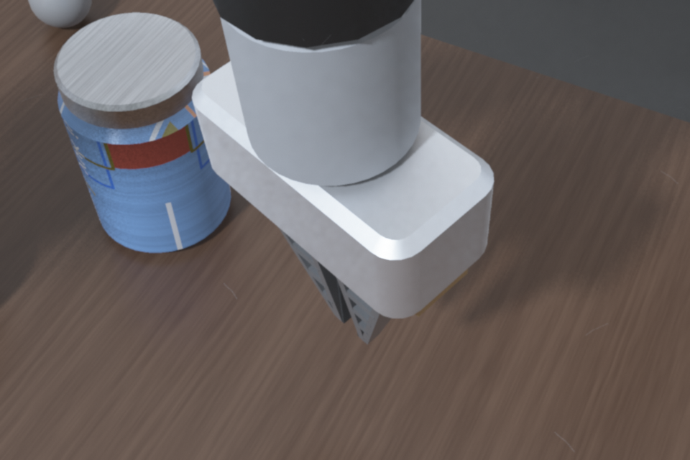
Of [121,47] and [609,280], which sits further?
[609,280]

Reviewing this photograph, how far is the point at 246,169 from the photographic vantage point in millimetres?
269

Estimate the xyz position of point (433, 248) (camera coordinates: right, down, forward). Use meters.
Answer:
(0.024, 0.005, 0.238)

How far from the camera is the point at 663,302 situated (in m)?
0.452

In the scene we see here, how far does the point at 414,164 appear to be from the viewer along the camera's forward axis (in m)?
0.246

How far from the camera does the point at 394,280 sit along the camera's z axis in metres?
0.240

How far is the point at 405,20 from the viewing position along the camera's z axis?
0.678 ft

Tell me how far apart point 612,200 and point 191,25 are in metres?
0.294

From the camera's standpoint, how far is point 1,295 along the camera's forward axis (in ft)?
1.502

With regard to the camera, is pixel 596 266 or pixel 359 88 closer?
pixel 359 88

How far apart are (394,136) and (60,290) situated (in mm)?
283

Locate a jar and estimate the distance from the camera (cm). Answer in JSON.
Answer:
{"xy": [141, 130], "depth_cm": 40.0}

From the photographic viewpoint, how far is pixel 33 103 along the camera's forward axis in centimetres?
54.4

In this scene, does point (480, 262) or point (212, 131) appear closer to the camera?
point (212, 131)

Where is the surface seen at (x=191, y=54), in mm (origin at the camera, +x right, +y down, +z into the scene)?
(-71, -81, 407)

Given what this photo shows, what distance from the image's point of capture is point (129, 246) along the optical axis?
18.39 inches

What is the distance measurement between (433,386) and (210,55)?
0.886ft

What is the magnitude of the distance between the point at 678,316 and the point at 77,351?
0.301 m
